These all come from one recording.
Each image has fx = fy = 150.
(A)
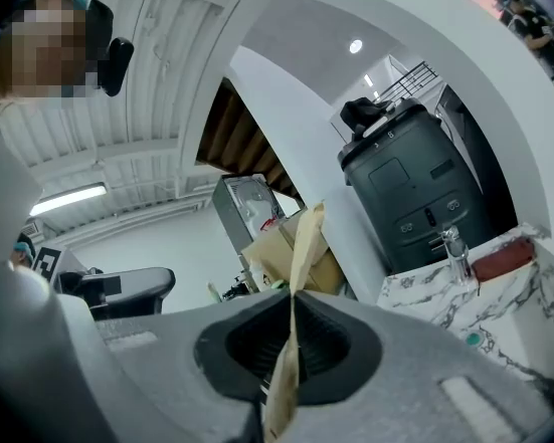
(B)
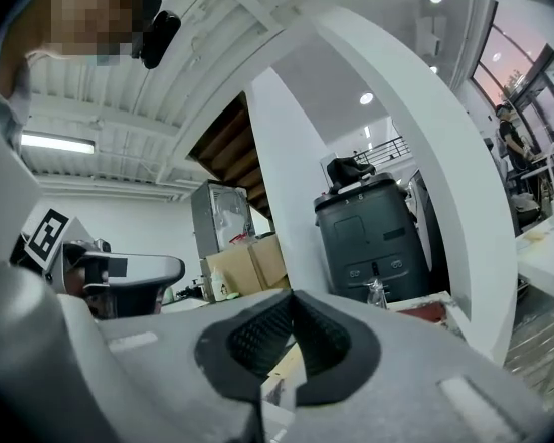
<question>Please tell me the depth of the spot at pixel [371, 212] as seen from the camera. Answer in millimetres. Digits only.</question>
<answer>723</answer>
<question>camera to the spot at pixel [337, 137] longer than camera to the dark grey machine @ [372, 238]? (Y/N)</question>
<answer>Y</answer>
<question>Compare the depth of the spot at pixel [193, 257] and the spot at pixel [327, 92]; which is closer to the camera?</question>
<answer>spot at pixel [193, 257]</answer>
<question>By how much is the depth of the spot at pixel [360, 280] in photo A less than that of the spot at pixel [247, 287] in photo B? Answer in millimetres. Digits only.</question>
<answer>158</answer>
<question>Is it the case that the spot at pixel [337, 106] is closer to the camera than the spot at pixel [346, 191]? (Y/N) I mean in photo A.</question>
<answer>N</answer>
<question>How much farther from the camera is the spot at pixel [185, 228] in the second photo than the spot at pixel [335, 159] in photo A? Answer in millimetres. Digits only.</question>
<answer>1800</answer>
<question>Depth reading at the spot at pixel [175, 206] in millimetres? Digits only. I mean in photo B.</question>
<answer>2956</answer>
